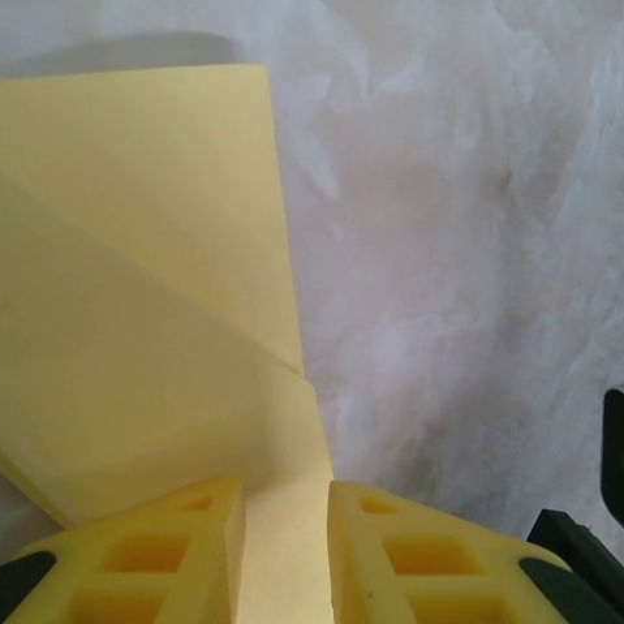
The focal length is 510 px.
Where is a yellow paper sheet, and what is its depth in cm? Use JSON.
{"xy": [107, 392], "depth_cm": 8.0}
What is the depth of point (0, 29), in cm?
6.7
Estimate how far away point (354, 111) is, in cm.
11.4
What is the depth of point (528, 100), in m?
0.169
